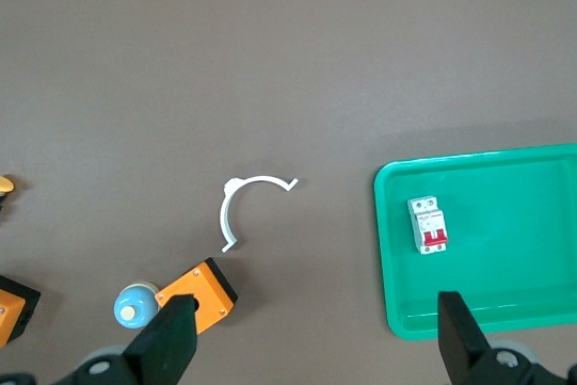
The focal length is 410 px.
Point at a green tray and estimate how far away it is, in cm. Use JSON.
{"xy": [525, 257], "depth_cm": 62.9}
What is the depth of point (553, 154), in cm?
61.4
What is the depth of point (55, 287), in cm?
62.1
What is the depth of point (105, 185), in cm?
62.4
